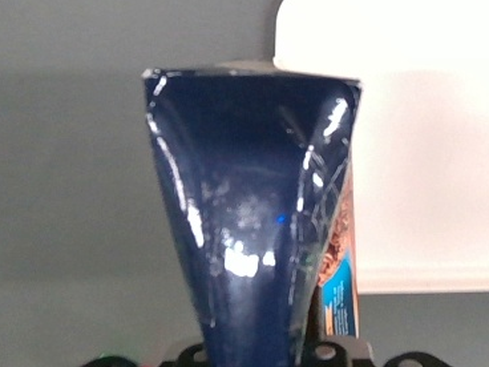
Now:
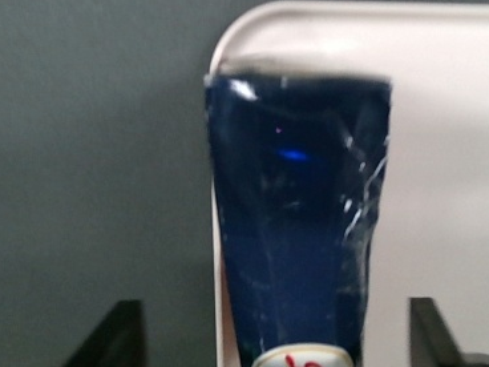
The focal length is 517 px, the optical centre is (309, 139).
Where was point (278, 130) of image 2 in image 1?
moved
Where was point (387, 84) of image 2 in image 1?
moved
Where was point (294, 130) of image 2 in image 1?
moved
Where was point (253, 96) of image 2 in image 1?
moved
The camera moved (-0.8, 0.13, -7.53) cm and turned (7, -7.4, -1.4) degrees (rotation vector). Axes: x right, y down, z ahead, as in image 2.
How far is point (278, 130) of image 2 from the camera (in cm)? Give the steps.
In image 1: it moved, so can't triangulate
Depth by eye ≈ 13.6 cm
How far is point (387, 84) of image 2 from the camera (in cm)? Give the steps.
In image 1: it moved, so can't triangulate
Depth by eye ≈ 14.4 cm
